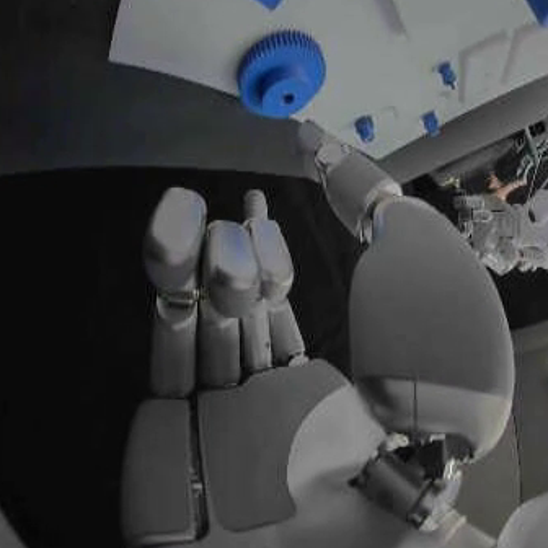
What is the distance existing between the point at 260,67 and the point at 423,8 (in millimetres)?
112

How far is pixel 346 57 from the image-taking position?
121mm

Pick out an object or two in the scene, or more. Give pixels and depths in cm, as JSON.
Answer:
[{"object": "gear", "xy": [284, 72], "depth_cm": 10.7}]

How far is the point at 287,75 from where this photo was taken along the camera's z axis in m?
0.108

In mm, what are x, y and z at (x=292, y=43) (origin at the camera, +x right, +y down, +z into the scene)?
(7, -103, 95)

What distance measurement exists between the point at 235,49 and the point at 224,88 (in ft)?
0.097

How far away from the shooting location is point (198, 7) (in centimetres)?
7.1

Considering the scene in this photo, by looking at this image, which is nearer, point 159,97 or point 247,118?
point 159,97

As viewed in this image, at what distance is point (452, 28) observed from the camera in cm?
8.4

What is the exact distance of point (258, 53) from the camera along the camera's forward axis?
0.328 ft

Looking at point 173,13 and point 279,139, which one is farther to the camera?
point 279,139

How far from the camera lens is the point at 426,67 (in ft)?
0.429

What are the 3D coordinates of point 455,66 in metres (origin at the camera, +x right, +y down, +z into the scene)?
(0.174, -0.160, 0.124)

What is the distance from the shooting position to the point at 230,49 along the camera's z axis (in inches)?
3.98

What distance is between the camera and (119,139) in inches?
5.69

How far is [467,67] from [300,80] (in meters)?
0.178

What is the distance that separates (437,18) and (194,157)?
0.237m
